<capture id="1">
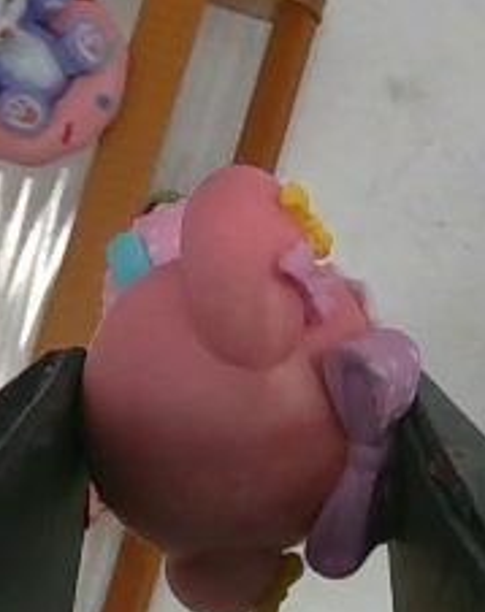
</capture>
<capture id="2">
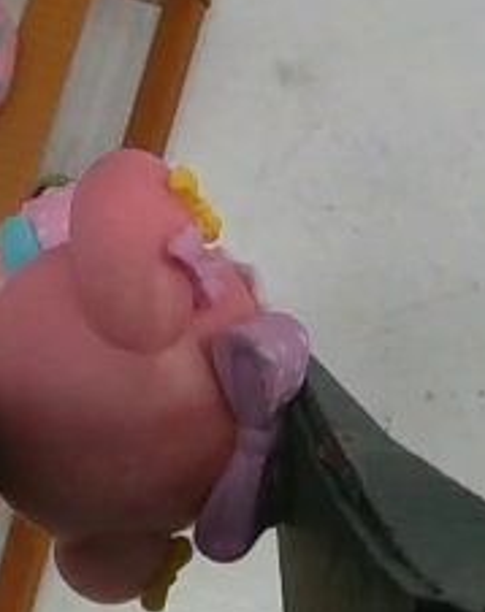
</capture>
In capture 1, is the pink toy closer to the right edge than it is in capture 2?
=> yes
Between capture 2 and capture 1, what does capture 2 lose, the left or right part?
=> left
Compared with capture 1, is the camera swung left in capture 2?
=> no
